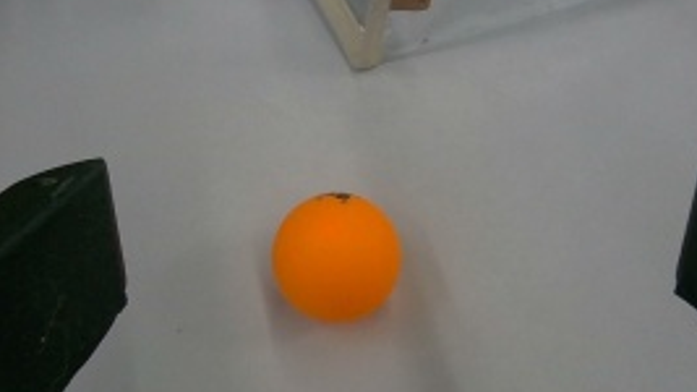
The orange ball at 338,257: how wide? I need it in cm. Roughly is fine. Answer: 4 cm
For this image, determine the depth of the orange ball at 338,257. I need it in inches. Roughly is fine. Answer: 7 in
